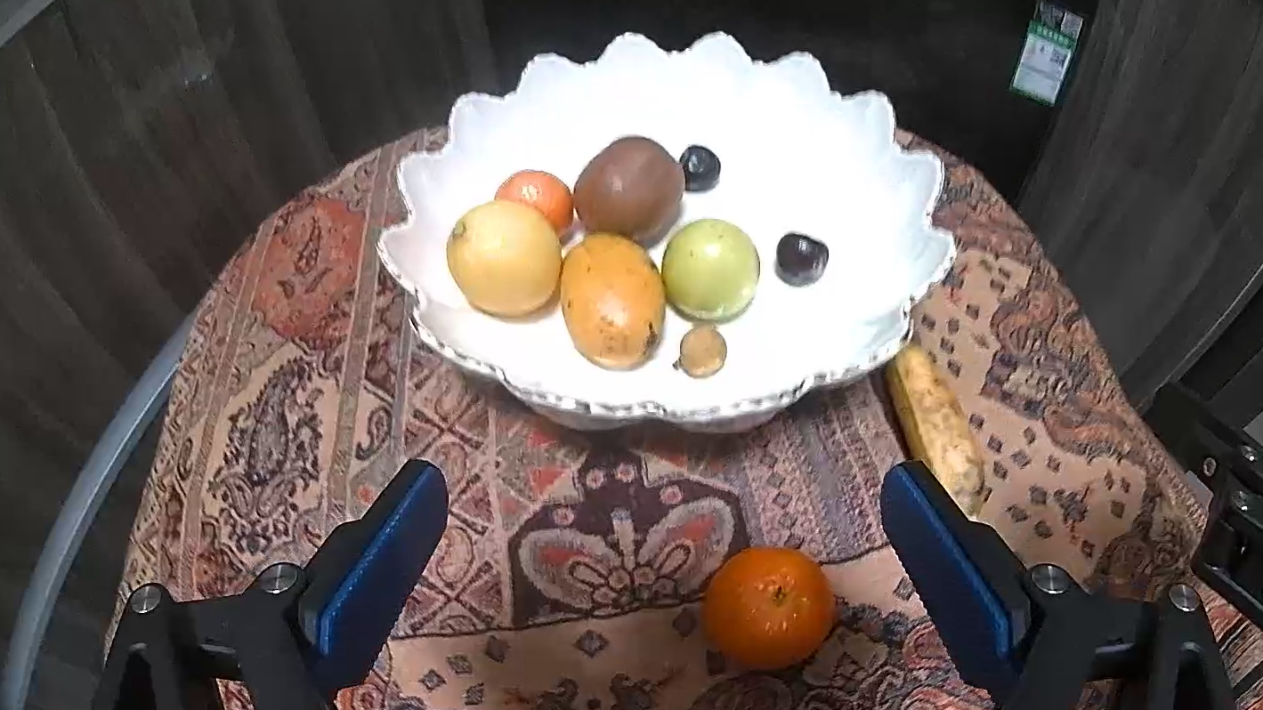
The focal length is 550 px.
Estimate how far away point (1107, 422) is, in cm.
22.7
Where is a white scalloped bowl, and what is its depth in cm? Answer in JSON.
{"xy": [811, 157], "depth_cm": 32.6}
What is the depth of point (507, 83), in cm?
60.7
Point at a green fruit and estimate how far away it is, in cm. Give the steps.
Position in the image: (712, 262)
Opposite edges: (661, 270), (759, 270)
Apparent size = 759 - 661 = 98 px
True size: about 4.7 cm
Depth = focal length * true size / apparent size = 550 * 4.7 / 98 = 26.4 cm
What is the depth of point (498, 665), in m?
0.178
